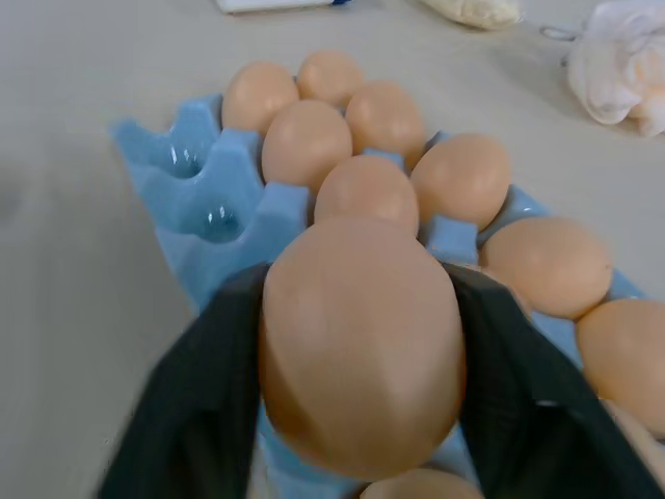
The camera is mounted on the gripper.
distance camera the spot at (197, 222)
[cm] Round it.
Its depth is about 19cm.
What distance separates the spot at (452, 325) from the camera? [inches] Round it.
Around 3in.
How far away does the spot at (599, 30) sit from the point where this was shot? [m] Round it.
0.28m from the camera.
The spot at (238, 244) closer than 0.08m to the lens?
no
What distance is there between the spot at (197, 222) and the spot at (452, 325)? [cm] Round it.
It's about 14cm.
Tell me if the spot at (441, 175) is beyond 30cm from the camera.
no
